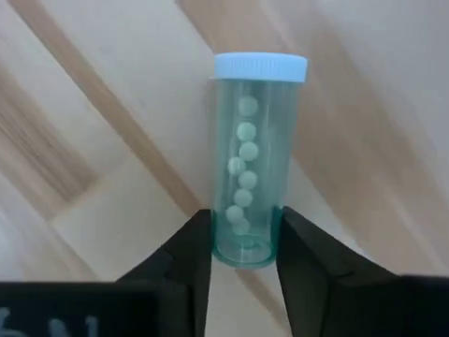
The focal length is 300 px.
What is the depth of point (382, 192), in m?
0.112
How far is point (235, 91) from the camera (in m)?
0.088
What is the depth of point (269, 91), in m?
0.086
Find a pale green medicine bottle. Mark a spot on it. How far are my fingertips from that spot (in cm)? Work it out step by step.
Where the fingertips would meet: pixel (240, 221), depth ~ 10.9 cm
Pale green medicine bottle: pixel (259, 78), depth ~ 8.0 cm
Forward = object depth - fingertip depth = 8.0 - 10.9 = -2.9 cm
Right of the fingertips ~ 0.2 cm
Down from the fingertips ~ -4.3 cm
Total distance = sqrt(forward**2 + right**2 + down**2) = sqrt((-2.9)**2 + 0.2**2 + (-4.3)**2) = 5.2 cm
